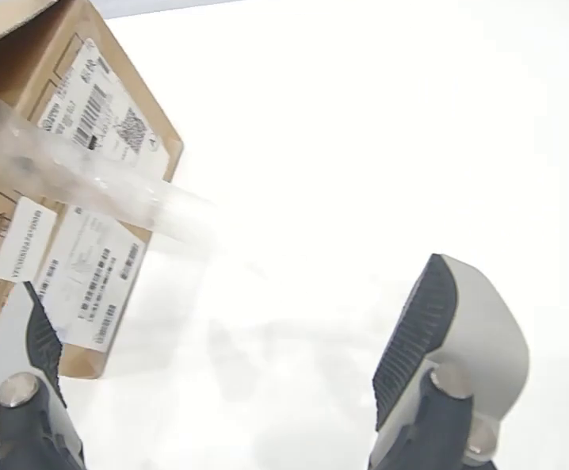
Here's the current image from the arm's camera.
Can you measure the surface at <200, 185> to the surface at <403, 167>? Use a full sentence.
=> In the real scene, the surface at <200, 185> and the surface at <403, 167> are separated by 7.0 inches, point to point.
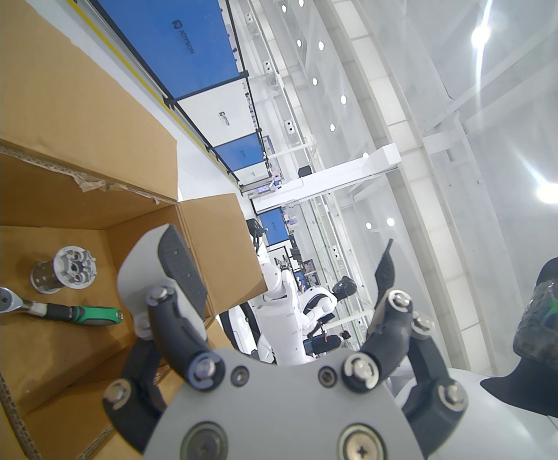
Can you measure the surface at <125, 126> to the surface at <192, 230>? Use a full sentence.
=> In the real scene, the surface at <125, 126> and the surface at <192, 230> are separated by 7.7 inches, point to point.
